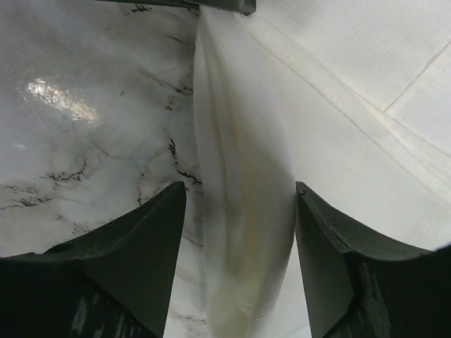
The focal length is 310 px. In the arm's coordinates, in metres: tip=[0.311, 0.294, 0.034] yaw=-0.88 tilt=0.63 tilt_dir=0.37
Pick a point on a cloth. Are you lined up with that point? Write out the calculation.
Cloth: pixel (372, 55)
Spot straight below the gripper: (237, 189)
Gap right in the picture ~ 0.075 m
Gap up in the picture ~ 0.061 m
Picture right, in the arm's axes = (cos(yaw), sin(yaw)) = (cos(-0.88), sin(-0.88)) = (0.637, -0.771)
Picture up, in the arm's axes = (-sin(yaw), cos(yaw)) = (0.771, 0.637)
Move = gap right * picture right + gap up * picture up = 0.075 * (0.637, -0.771) + 0.061 * (0.771, 0.637) = (0.095, -0.019) m
Goal = tip + move = (0.311, 0.294) + (0.095, -0.019) = (0.406, 0.275) m
Distance to move = sqrt(0.095**2 + (-0.019)**2) = 0.097 m
Lined up (within 0.02 m)? 0.097 >= 0.02, so no
